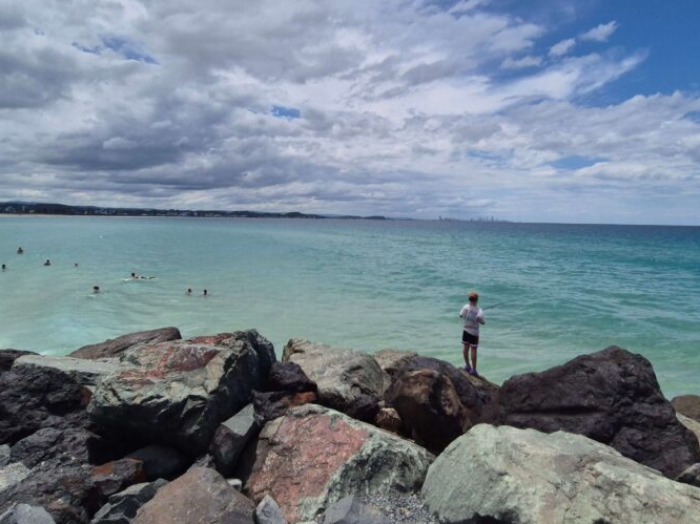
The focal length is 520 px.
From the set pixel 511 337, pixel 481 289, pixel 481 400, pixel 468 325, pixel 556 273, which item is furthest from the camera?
pixel 556 273

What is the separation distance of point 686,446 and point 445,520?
11.5ft

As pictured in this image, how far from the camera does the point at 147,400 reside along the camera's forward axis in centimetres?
617

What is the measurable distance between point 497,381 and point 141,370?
9.49 metres

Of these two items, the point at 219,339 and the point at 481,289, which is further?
the point at 481,289

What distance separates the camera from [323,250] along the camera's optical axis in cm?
5950

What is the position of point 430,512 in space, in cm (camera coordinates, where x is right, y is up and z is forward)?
(78, -240, 496)

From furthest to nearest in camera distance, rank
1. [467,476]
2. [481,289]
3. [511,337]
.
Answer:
[481,289] > [511,337] > [467,476]

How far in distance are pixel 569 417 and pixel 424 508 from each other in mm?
2618

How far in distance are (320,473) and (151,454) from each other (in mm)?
2236

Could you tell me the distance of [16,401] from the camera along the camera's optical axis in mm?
7360

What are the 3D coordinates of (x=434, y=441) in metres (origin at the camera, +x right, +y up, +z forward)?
(1.16, -2.44, 6.99)

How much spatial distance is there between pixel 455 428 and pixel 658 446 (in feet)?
8.14

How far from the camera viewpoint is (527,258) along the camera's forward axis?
52780mm

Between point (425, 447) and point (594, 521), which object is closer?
point (594, 521)

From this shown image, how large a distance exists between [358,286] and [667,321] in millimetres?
15601

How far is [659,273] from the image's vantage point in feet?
133

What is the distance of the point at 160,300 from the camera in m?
25.3

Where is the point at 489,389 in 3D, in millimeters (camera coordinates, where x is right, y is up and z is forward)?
(2640, -2401, 9622)

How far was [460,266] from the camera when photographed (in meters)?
43.0

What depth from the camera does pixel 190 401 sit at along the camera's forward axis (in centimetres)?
625

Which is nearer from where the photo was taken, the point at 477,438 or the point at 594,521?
the point at 594,521

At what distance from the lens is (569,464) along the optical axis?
477cm
